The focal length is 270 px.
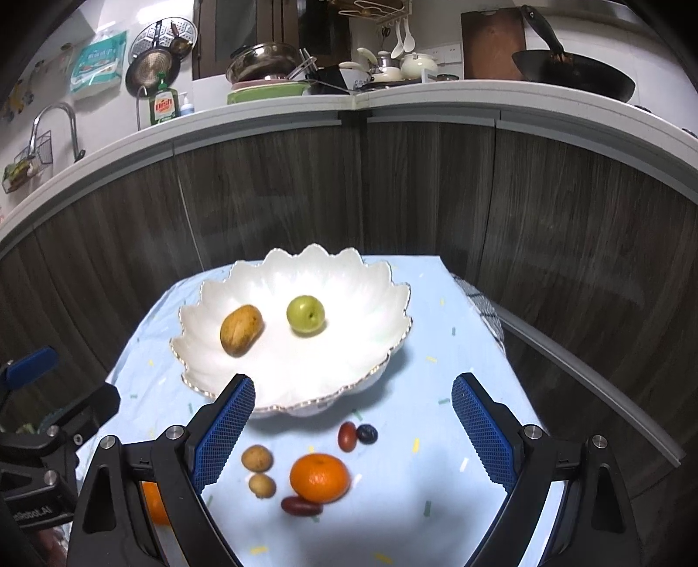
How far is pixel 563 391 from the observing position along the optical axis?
1.160ft

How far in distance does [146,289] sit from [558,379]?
867 mm

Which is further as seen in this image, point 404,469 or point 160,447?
point 404,469

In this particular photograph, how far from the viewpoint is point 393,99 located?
42.5cm

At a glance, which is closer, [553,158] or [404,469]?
[404,469]

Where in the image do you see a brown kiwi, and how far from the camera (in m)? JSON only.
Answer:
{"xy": [241, 328], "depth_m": 0.314}

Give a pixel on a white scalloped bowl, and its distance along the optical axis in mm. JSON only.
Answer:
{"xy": [362, 357], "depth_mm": 302}

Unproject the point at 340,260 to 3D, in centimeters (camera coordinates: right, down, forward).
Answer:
(-1.9, -6.0, 39.7)

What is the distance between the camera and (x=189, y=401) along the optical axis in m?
0.260

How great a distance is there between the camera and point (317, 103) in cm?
48.3

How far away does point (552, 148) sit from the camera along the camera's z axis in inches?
9.78

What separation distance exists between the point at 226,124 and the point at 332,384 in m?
0.526

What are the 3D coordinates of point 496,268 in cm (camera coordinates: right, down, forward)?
(25.1, -5.7, 42.3)

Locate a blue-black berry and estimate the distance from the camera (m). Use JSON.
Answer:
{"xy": [367, 433], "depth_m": 0.221}

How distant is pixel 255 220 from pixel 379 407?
49.8 centimetres

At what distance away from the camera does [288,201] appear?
1.952 feet

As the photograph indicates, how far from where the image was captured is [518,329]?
1.380 feet

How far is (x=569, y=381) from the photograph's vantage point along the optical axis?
0.338 metres

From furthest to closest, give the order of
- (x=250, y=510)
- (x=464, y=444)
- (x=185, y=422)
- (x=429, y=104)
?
1. (x=429, y=104)
2. (x=185, y=422)
3. (x=464, y=444)
4. (x=250, y=510)

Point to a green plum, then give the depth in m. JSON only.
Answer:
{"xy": [306, 314], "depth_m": 0.321}

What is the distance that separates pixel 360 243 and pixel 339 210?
5.14 inches
